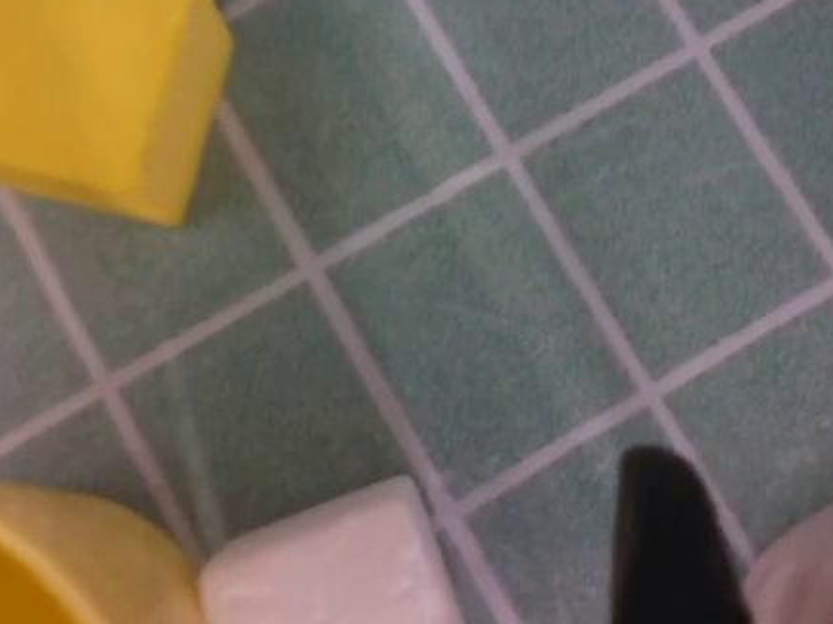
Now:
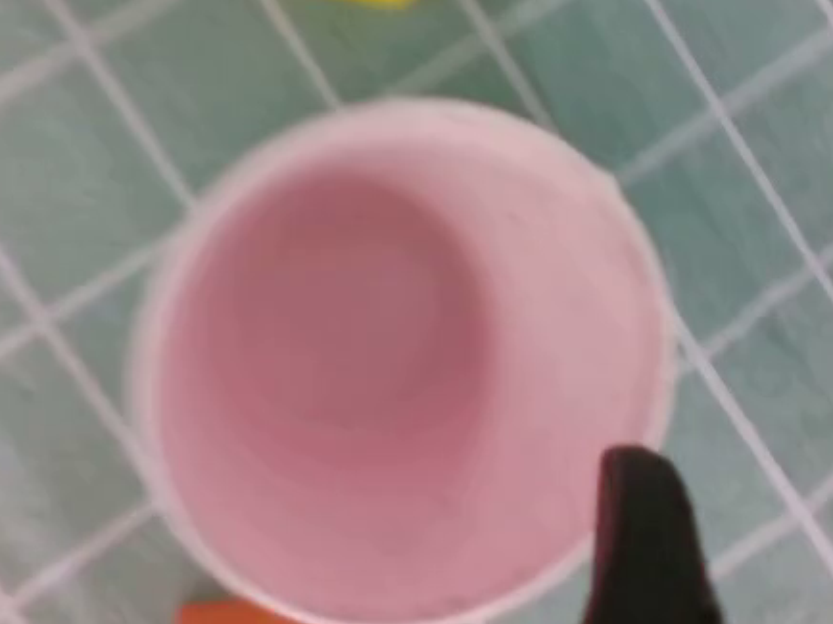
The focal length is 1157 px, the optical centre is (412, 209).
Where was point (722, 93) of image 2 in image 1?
[650, 353]
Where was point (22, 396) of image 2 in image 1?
out of view
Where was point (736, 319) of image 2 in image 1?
out of view
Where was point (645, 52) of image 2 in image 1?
[536, 293]
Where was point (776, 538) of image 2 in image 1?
out of view
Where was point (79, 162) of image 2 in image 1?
out of view
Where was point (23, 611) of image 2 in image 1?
out of view
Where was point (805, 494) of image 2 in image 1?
out of view
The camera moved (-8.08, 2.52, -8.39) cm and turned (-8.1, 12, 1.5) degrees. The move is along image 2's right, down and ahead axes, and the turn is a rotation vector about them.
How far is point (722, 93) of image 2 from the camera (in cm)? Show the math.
In image 1: (650, 353)
Lens distortion: small
With the camera's turn undone = (650, 353) rotated by (8.1, -12, -1.5) degrees = (405, 184)
Parallax in x = 405 − 722 = -317 px
Pixels from centre = 405 − 412 = -7 px
Depth = (focal length × move right − pixels from centre × move ahead) ÷ parallax = (1157 × (-8.08) − (-7) × (-8.39)) ÷ (-317) = (-9348.56 − 58.73) ÷ (-317) = -9407.29 ÷ (-317) = 29.7 cm
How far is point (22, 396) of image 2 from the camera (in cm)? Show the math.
In image 1: out of view, so can't triangulate
Depth ≈ 25.9 cm
